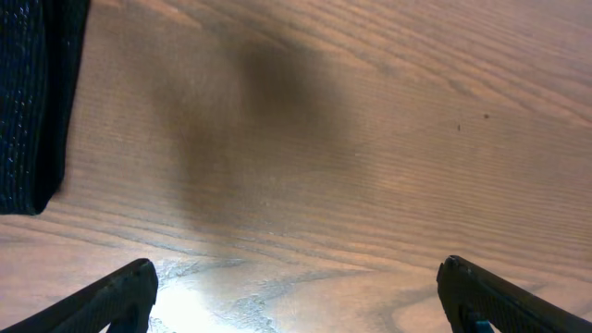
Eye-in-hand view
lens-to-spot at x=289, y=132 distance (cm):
25.4
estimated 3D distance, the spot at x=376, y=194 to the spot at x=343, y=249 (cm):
5.6
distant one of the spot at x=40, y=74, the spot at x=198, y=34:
spot at x=198, y=34
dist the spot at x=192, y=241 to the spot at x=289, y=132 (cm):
11.5
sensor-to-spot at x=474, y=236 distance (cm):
28.7
